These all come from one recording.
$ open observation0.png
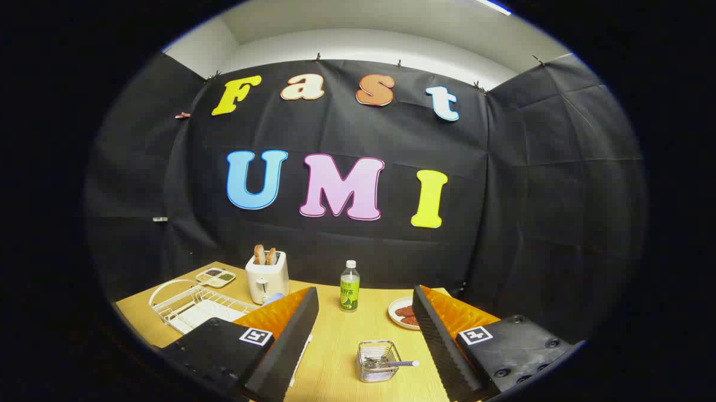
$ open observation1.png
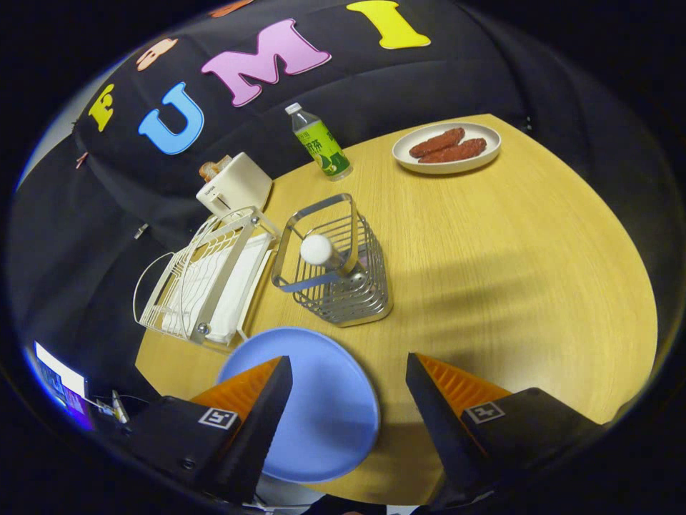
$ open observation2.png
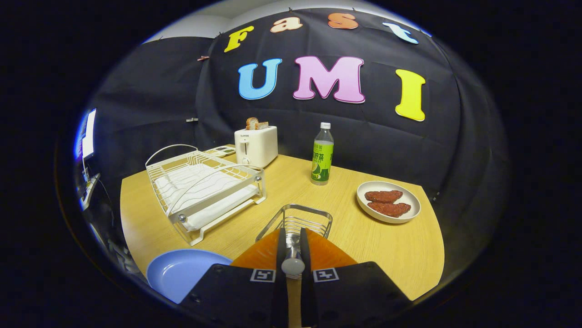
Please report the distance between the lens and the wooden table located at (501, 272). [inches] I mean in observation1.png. 7.1 inches
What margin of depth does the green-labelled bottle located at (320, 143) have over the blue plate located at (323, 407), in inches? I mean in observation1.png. 8.9 inches
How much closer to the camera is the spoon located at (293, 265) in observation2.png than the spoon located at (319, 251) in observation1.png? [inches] 3.7 inches
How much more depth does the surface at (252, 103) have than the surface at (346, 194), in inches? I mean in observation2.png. 14.0 inches
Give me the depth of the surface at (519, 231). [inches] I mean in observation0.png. 24.9 inches
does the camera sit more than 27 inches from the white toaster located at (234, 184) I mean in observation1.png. nope
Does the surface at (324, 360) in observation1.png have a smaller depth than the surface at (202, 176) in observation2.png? yep
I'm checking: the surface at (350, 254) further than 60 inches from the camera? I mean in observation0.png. nope
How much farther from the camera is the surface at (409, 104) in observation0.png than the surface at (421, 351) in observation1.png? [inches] 27.0 inches
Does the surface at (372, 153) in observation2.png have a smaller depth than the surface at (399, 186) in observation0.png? yep
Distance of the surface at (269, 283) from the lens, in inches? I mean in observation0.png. 19.0 inches
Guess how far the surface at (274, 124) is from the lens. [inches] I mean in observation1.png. 23.2 inches
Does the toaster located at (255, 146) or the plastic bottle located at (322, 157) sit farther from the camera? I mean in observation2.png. the toaster
